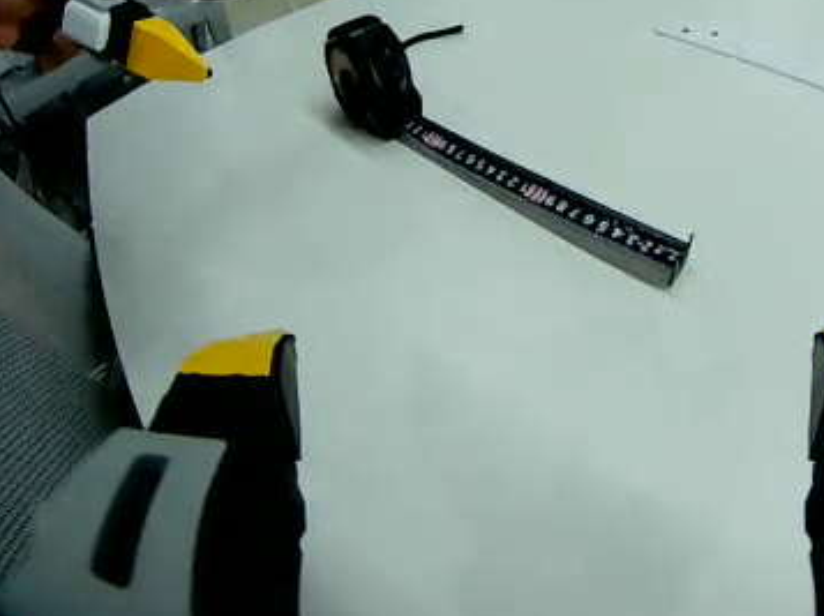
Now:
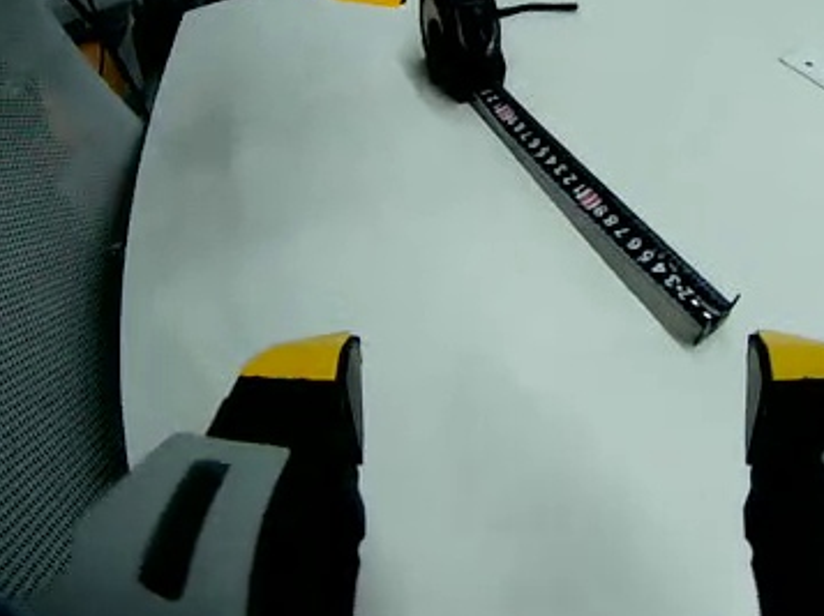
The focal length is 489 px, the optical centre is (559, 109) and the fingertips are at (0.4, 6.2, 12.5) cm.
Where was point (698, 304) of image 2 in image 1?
[661, 251]
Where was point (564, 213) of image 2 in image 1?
[519, 213]
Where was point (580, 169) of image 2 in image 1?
[519, 170]
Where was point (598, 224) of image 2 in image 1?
[553, 213]
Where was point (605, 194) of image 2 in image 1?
[549, 185]
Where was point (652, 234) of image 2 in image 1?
[600, 206]
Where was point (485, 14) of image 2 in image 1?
[394, 53]
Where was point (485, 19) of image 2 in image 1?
[394, 58]
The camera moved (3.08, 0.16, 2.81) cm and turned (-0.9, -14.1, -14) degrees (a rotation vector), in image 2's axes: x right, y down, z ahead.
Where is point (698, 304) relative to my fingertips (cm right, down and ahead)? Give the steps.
Same point in image 1: (661, 251)
Lens distortion: too large to triangulate
Depth by eye: about 21.1 cm
Right of the camera: about 6.6 cm
Down from the camera: about 9.2 cm
From the fingertips = (right, down, depth) - fingertips = (6.6, 9.2, 21.1) - (0.4, 6.2, 12.5) = (6.2, 3.0, 8.6) cm
Between the fingers? no
